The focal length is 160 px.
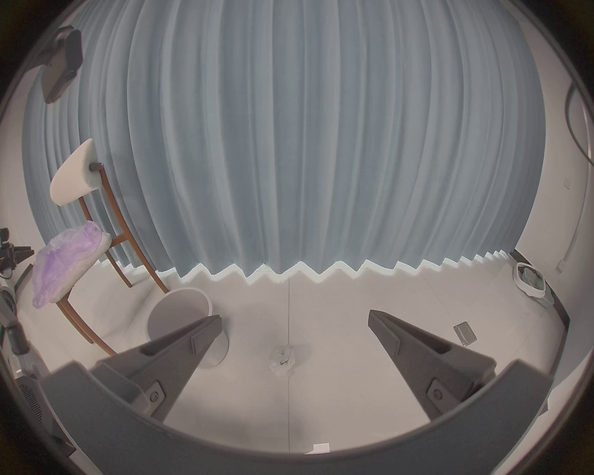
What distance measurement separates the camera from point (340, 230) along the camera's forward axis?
70.6cm

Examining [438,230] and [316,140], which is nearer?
[316,140]

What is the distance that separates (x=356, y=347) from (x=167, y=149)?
1093 mm

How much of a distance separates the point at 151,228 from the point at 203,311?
1.809 feet

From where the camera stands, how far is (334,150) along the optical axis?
47.2cm

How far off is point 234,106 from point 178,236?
0.650m

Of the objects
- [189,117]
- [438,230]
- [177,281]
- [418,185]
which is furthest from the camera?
[177,281]

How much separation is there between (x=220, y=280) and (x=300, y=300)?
0.443m

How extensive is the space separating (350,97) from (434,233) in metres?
0.733

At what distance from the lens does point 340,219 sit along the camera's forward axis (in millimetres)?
669

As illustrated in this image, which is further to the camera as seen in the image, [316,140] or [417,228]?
[417,228]

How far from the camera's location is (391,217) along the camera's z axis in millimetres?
638

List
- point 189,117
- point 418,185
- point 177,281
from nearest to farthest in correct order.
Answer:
point 189,117 → point 418,185 → point 177,281

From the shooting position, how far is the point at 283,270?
0.805 metres

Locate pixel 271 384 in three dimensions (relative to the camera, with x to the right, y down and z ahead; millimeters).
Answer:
(-81, 473, 412)

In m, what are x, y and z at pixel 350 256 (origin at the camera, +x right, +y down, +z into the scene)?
(0.279, 0.086, 0.790)

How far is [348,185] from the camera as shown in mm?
587

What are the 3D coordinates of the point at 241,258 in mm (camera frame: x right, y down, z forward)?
(-257, 90, 732)

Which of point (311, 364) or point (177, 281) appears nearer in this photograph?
point (311, 364)

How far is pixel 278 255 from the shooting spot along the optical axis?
2.417 ft

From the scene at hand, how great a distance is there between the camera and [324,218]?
2.083 ft

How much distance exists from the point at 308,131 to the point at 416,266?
88.5 centimetres

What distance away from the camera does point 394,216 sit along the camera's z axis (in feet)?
2.086
